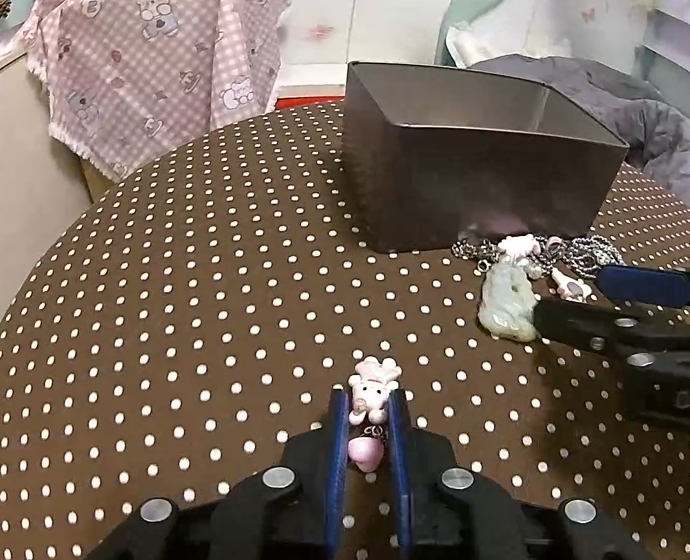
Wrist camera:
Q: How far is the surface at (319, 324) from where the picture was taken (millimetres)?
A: 161 millimetres
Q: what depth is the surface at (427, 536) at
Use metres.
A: 0.062 metres
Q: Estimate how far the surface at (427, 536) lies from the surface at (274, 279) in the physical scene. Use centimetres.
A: 13.4 centimetres
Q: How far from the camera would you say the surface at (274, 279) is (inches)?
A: 7.0 inches
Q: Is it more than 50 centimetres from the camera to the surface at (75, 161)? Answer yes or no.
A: Yes
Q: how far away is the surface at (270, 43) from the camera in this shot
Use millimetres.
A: 1113 millimetres
